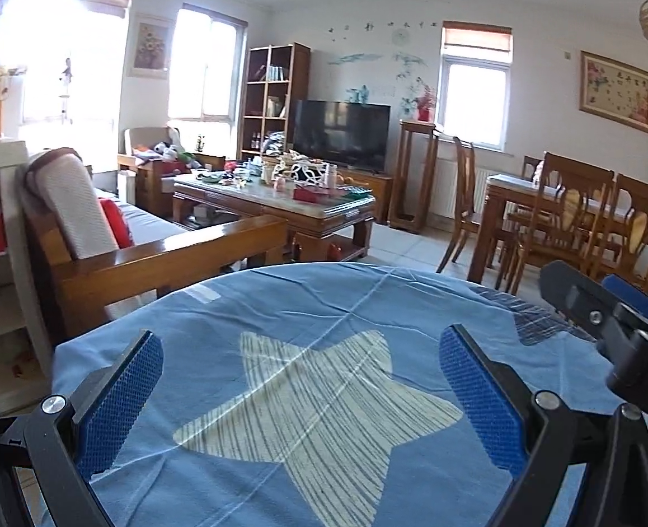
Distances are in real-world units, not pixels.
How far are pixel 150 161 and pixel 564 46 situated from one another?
427.7 centimetres

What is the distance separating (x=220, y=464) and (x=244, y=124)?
15.132ft

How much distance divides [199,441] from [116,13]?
3806 millimetres

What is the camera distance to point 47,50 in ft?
6.012

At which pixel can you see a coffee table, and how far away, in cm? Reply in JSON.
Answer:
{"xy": [275, 203], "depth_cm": 199.3}

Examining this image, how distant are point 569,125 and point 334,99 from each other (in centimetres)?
278.0

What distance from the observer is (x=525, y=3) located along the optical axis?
8.018 ft

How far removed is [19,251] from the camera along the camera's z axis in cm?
64.8

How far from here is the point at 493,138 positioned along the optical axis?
3164mm

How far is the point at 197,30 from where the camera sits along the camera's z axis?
317.0 cm

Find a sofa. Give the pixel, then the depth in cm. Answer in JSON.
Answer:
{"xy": [152, 253], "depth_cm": 82.7}

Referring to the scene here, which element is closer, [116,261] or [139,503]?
[139,503]

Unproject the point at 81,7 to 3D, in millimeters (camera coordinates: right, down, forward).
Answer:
(-2231, -2347, 1923)

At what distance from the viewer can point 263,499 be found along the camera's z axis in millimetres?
166

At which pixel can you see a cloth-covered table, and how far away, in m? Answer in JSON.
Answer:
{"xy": [309, 421], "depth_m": 0.232}

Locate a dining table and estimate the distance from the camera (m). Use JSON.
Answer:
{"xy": [583, 209], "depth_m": 1.449}

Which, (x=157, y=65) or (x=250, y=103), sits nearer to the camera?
(x=157, y=65)

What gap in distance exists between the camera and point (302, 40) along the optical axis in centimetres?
386.4

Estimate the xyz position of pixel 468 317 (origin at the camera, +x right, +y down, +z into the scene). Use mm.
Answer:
(179, 69, 399)

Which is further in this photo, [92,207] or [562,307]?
[92,207]

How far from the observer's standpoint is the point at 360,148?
3.601 meters
